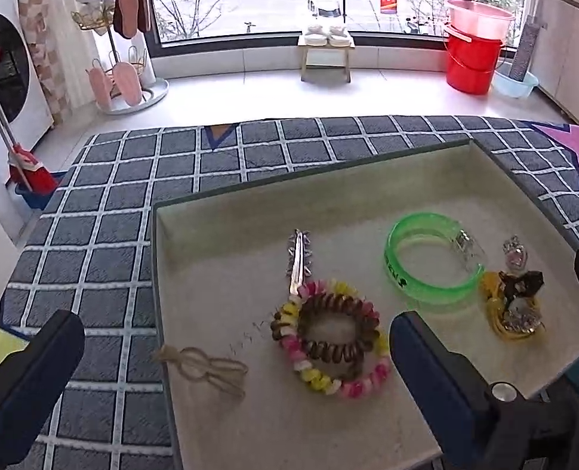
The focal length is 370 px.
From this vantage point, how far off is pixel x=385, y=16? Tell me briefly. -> Roughly 5.6 feet from the viewpoint.
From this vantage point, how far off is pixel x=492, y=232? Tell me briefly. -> Roughly 0.9 feet from the viewpoint.
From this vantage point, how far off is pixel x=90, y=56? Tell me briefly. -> Roughly 4.7 feet from the viewpoint.
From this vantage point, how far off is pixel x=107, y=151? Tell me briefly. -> Roughly 1.2 feet from the viewpoint.
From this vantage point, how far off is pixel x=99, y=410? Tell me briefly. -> Roughly 0.6 feet from the viewpoint.
